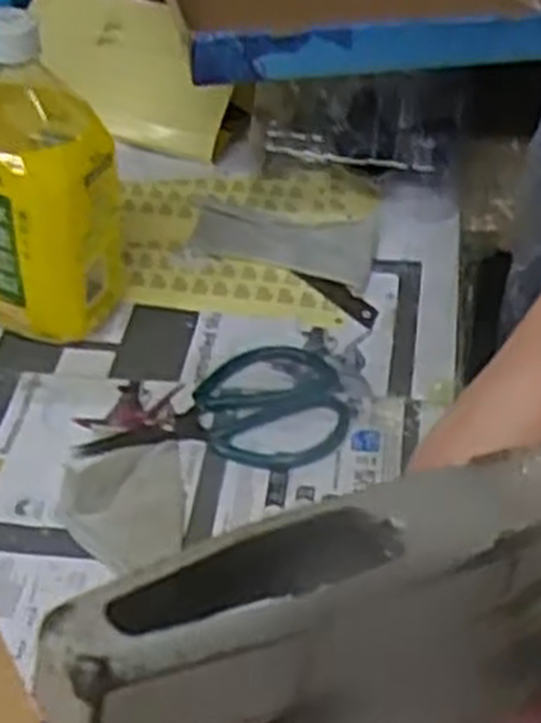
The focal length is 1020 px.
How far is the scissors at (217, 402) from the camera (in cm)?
61.7
